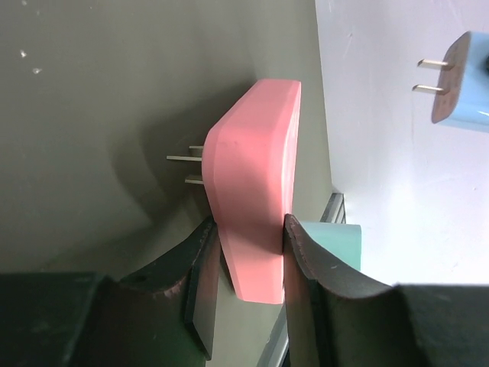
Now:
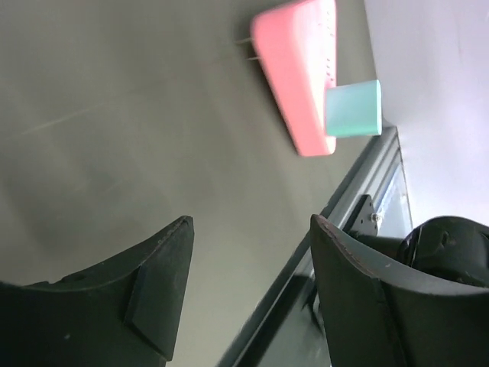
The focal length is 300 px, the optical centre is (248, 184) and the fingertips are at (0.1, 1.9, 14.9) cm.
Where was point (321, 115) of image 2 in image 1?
[282, 270]
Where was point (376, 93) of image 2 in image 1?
[361, 241]
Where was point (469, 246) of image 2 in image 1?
out of view
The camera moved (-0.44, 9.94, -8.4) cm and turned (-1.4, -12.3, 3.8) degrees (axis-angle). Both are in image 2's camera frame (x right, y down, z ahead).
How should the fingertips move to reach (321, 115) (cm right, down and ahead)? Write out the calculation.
In image 1: (282, 270)
Lens distortion: small
With the camera's turn undone = (282, 270) rotated by (1.4, 12.3, -3.8) degrees = (355, 262)
Shift in y = 262 - 115 = 147 px
Pixels from centre = 262 - 184 = 78 px
Depth = (focal length * move down - pixels from centre * move ahead) / shift = (300 * 9.94 - 78 * (-8.4)) / 147 = (2982 - (-655.2)) / 147 = 3637.2 / 147 = 24.7 cm
Right of the camera = (x - centre x) * depth / focal length = (321 - 248) * 24.7 / 300 = 6.0 cm
Down from the camera = (y - centre y) * depth / focal length = (115 - 184) * 24.7 / 300 = -5.7 cm
Offset = (right, down, depth) - fingertips = (6.0, -5.7, 24.7) - (0.1, 1.9, 14.9) = (5.9, -7.6, 9.8) cm
Between the fingers? no
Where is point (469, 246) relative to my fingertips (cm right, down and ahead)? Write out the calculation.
In image 1: out of view, so can't triangulate
Estimated depth ≈ 27.1 cm
Right of the camera ≈ 20.3 cm
Down from the camera ≈ 5.7 cm
Offset = (right, down, depth) - fingertips = (20.3, 5.7, 27.1) - (0.1, 1.9, 14.9) = (20.2, 3.8, 12.2) cm
Between the fingers? no
